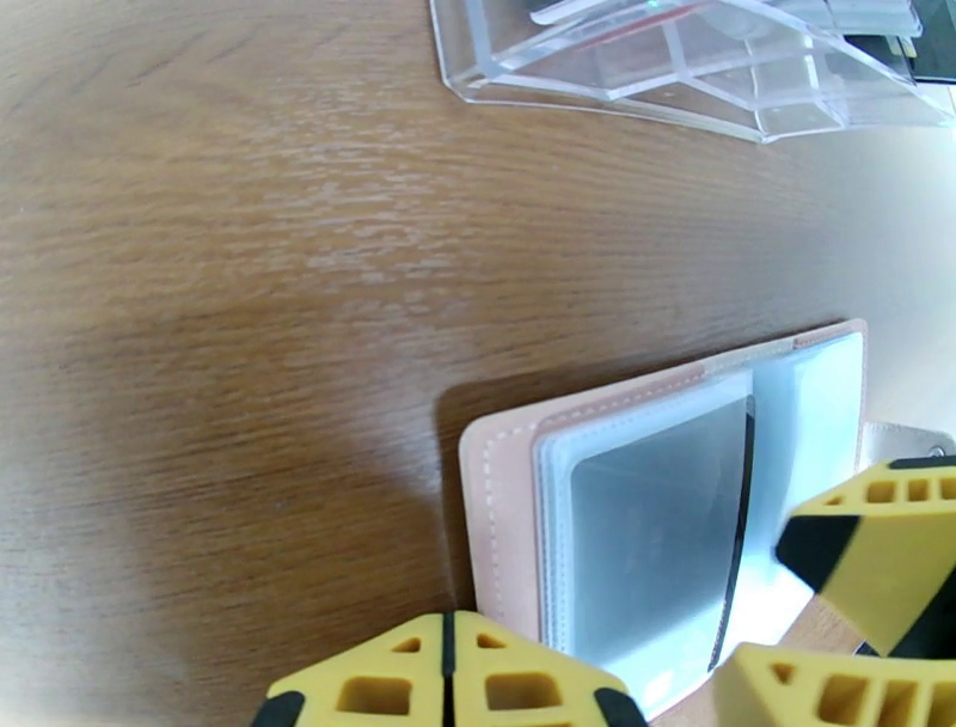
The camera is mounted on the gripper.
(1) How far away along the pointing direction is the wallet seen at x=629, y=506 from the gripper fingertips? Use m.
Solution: 0.014 meters
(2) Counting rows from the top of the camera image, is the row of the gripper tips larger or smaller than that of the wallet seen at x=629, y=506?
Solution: Larger
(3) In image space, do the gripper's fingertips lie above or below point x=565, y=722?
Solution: Above
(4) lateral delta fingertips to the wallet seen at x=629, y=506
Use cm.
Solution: Right by 3.3 centimeters
